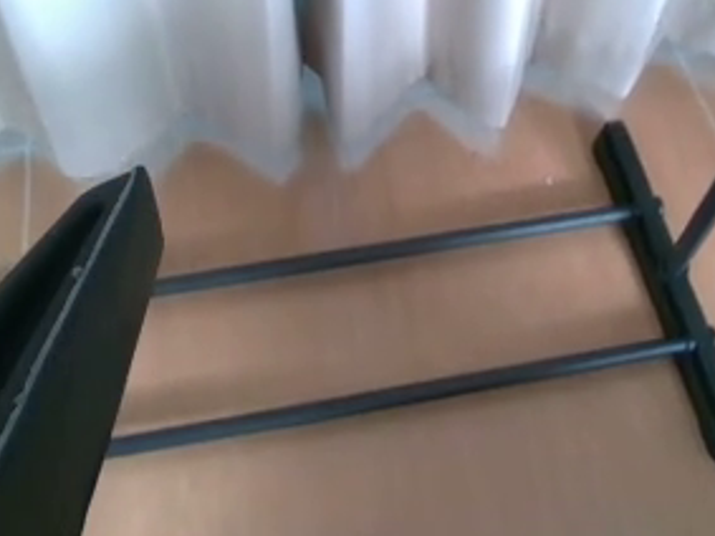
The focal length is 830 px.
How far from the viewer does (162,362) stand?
33.73 inches

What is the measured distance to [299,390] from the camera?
0.844 metres

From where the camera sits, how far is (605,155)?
956 millimetres

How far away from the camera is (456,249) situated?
35.73 inches

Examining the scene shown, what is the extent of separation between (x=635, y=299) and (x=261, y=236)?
41.7 cm

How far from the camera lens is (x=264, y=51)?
2.631 feet

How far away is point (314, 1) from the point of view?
786 mm

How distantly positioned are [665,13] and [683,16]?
0.073 metres

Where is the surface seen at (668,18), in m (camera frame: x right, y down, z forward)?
(0.383, -0.308, 0.983)

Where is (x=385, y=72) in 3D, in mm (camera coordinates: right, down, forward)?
(31, -219, 906)

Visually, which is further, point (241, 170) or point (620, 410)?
point (241, 170)

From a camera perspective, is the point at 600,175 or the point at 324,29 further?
the point at 600,175

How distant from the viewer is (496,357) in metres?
0.855

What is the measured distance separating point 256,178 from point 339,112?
0.135m

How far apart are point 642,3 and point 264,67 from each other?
1.338ft

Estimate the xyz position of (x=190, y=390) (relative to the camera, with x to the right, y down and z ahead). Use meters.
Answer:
(-0.167, 0.122, 0.844)

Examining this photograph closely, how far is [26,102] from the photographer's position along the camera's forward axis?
0.832 meters

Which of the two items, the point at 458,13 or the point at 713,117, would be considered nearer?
the point at 458,13

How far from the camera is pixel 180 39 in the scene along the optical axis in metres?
0.854

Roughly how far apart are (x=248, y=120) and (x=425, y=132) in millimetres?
219

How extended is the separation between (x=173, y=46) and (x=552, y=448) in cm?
56.5
